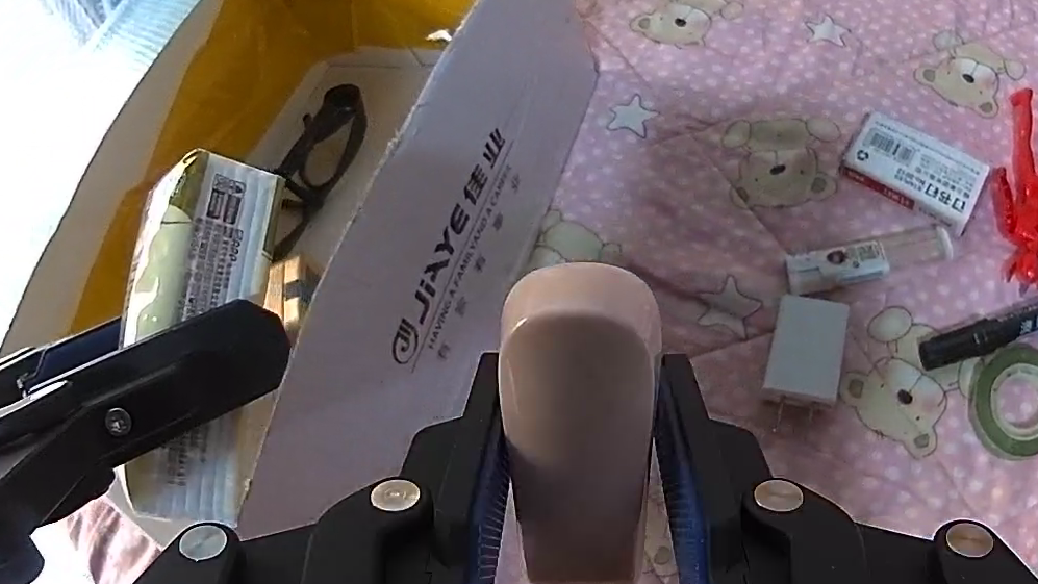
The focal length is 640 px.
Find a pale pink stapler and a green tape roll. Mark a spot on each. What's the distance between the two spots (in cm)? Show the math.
Pale pink stapler: pixel (583, 327), depth ≈ 8.9 cm
Green tape roll: pixel (1011, 439), depth ≈ 20.8 cm
Difference in the image plane ≈ 19.5 cm
Depth difference = 20.8 - 8.9 = 11.9 cm
Distance = √(difference in the image plane² + depth difference²) = √(19.5² + 11.9²) = 22.8 cm
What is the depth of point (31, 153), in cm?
59.1
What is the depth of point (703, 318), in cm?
28.1
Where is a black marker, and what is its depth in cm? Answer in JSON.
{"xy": [970, 341], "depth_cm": 23.0}
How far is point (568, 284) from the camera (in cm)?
9.5
